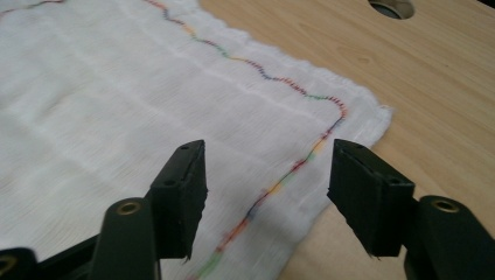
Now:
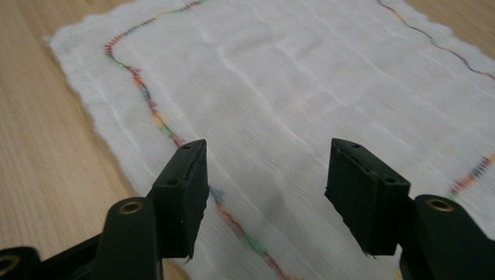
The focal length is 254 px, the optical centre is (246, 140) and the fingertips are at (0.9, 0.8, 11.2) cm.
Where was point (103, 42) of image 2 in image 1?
out of view
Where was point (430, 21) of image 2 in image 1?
[227, 27]
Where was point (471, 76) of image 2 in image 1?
[264, 86]
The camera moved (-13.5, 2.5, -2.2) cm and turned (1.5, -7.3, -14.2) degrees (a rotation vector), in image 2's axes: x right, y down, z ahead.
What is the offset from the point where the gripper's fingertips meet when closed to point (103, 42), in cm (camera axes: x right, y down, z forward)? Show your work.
Match in image 1: out of view, so can't triangulate
Depth ≈ 16.7 cm
Right of the camera = (x - centre x) * depth / focal length = (103 - 246) * 16.7 / 254 = -9.4 cm
Down from the camera = (y - centre y) * depth / focal length = (42 - 140) * 16.7 / 254 = -6.4 cm
From the fingertips = (right, down, depth) - fingertips = (-9.4, -6.4, 16.7) - (0.9, 0.8, 11.2) = (-10.3, -7.2, 5.5) cm
Between the fingers? no
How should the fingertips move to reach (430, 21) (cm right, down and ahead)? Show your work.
Match in image 1: (227, 27)
Lens distortion: small
With the camera's turn undone = (227, 27) rotated by (-1.5, 7.3, 14.2) degrees = (286, 37)
Disparity in x = 286 - 430 = -144 px
Pixels from centre = 286 - 246 = 40 px
Depth = (focal length * move right - pixels from centre * move ahead) / disparity = (254 * (-13.5) - 40 * (-2.2)) / (-144) = (-3429 - (-88)) / (-144) = -3341 / (-144) = 23.2 cm
Right of the camera ≈ 17.0 cm
Down from the camera ≈ -11.0 cm
From the fingertips = (right, down, depth) - fingertips = (17.0, -11.0, 23.2) - (0.9, 0.8, 11.2) = (16.1, -11.8, 12.0) cm
Between the fingers? no
